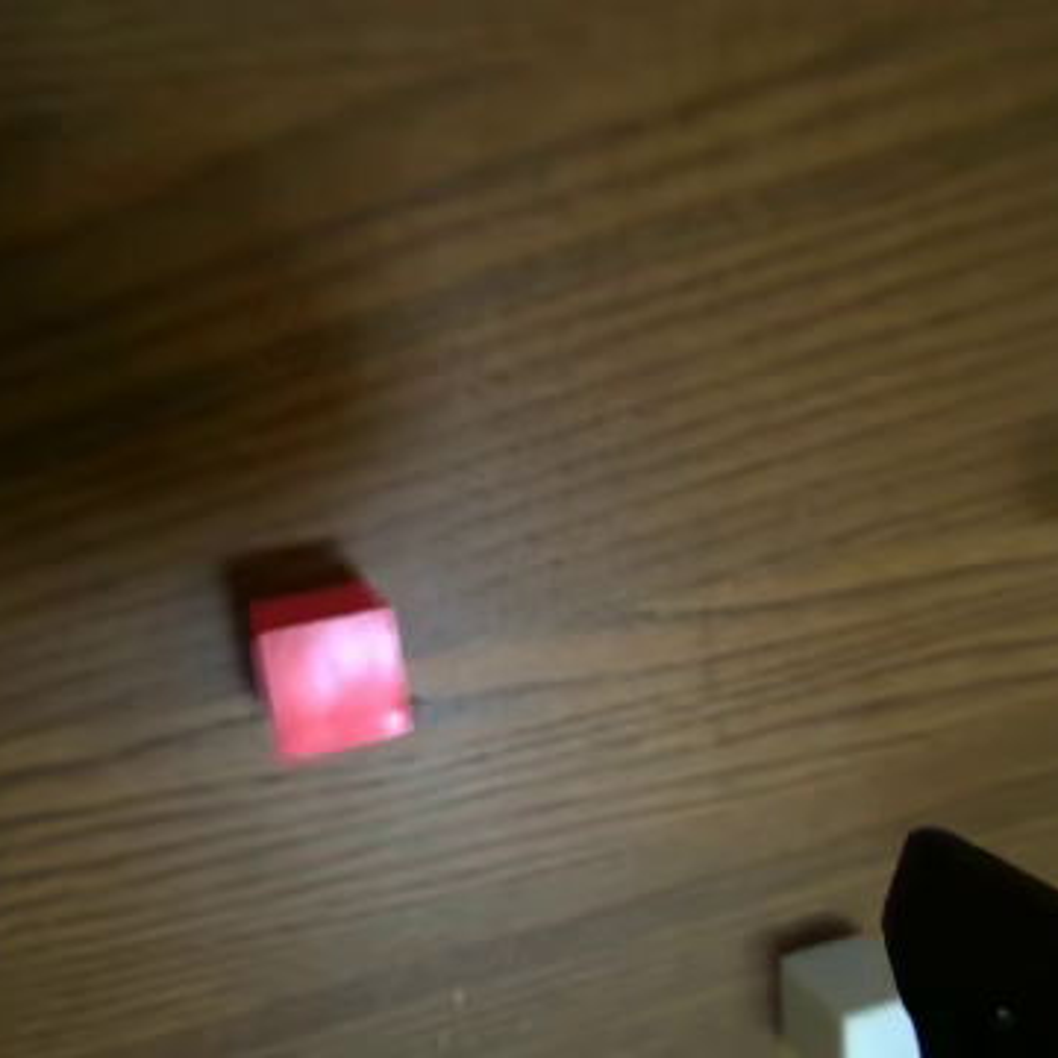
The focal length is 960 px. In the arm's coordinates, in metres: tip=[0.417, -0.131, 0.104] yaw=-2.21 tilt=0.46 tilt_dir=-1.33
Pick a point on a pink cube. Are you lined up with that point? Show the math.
Pink cube: at (327, 665)
Where the gripper would land: (308, 670)
Offset right in the picture: about 0.004 m
Offset up in the picture: about 0.002 m
Picture right, in the arm's axes = (cos(yaw), sin(yaw)) = (cos(-2.21), sin(-2.21)) = (-0.597, -0.803)
Picture up, in the arm's axes = (-sin(yaw), cos(yaw)) = (0.803, -0.597)
Move = offset right * picture right + offset up * picture up = 0.004 * (-0.597, -0.803) + 0.002 * (0.803, -0.597) = (-0.001, -0.004) m
Goal = tip + move = (0.417, -0.131) + (-0.001, -0.004) = (0.416, -0.135) m
Distance to move = sqrt((-0.001)^2 + (-0.004)^2) = 0.004 m
Lined up (within 0.02 m)? 0.004 < 0.02, so yes
